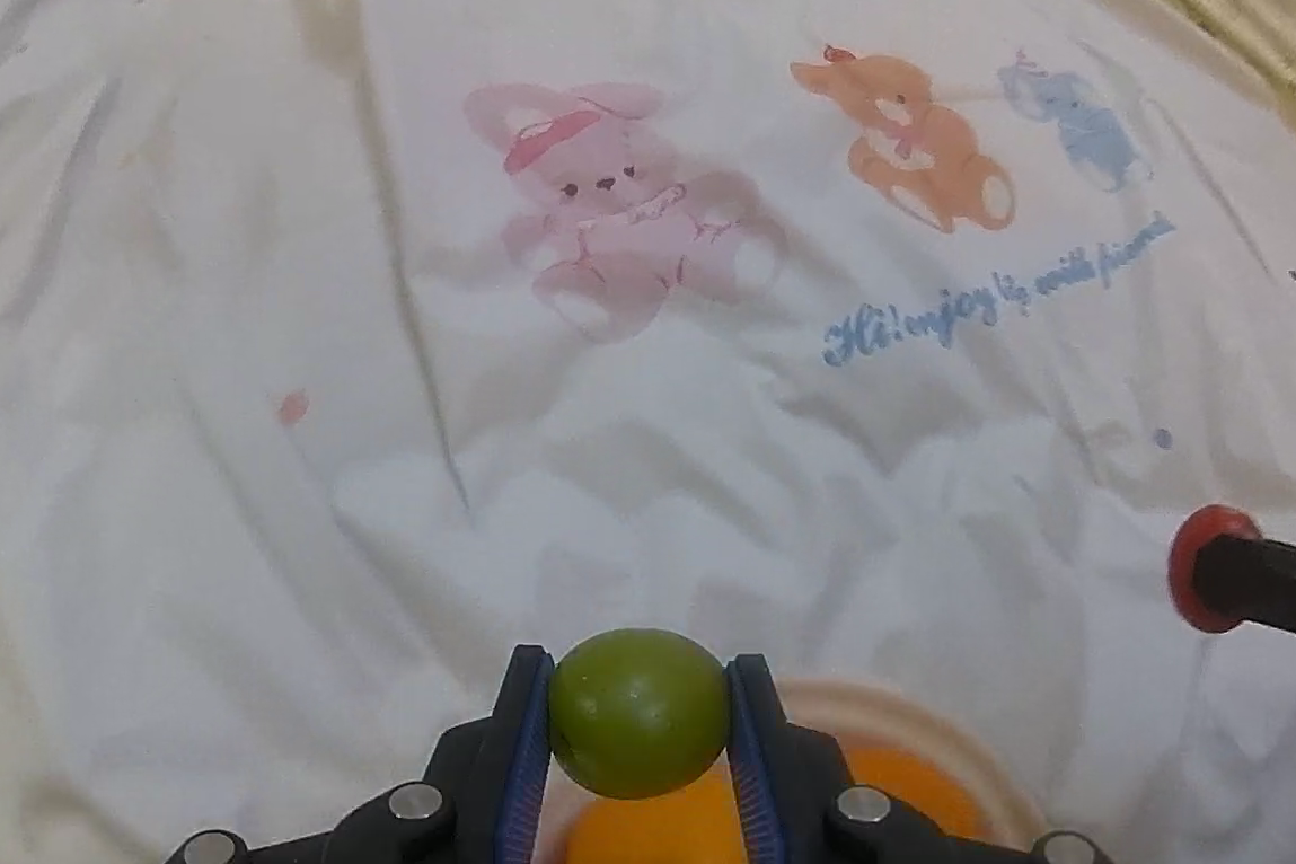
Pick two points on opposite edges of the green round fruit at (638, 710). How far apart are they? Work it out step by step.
Actual span ≈ 2.9 cm
Endpoints: (638, 628), (638, 799)
Apparent span = 799 - 628 = 171 px
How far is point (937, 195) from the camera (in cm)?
30.1
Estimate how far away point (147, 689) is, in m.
0.167
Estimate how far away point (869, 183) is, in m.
0.294
